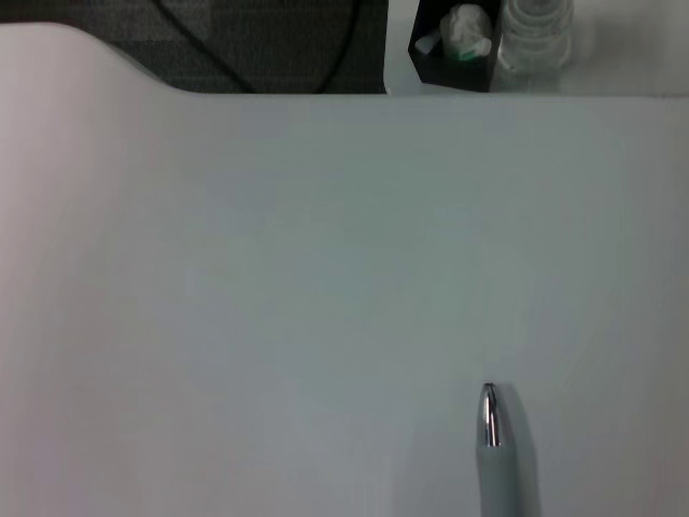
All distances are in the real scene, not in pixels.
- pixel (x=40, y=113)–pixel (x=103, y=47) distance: 3 cm.
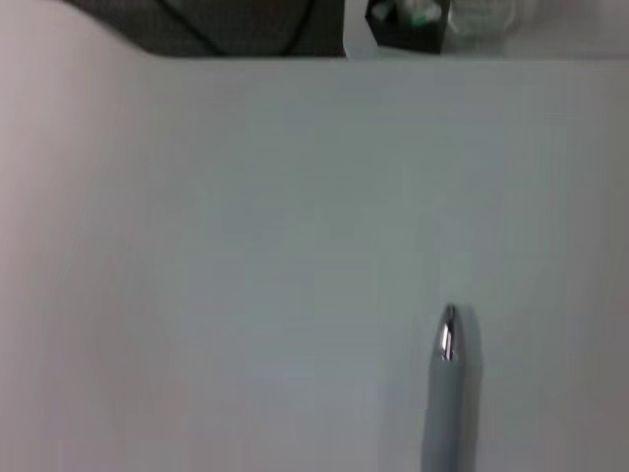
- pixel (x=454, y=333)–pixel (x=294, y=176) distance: 8 cm.
